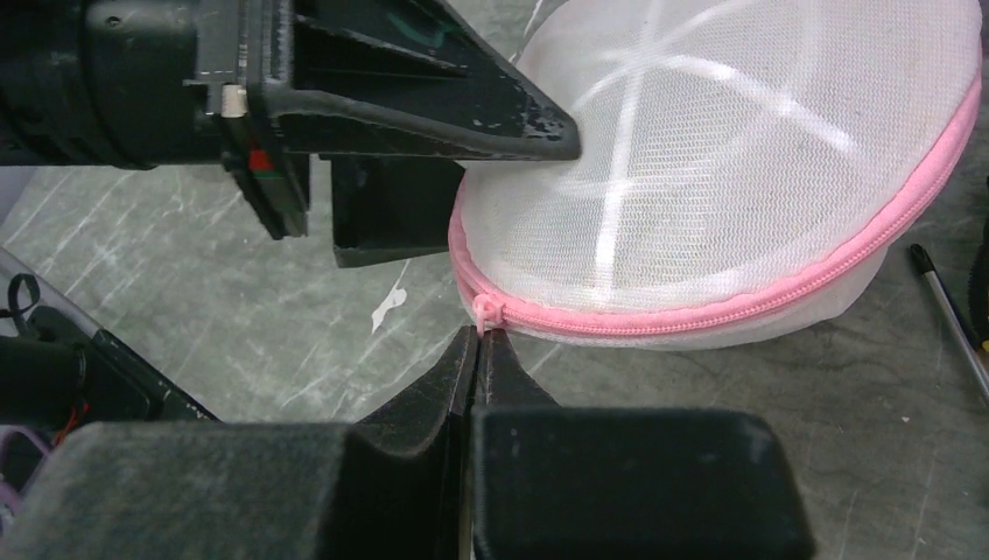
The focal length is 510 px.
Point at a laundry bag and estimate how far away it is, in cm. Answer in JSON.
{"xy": [723, 175], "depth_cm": 12.6}
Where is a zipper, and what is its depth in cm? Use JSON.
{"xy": [746, 306], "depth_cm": 11.6}
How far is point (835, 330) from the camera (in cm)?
23.1
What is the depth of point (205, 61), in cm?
12.1
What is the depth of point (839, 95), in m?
0.120
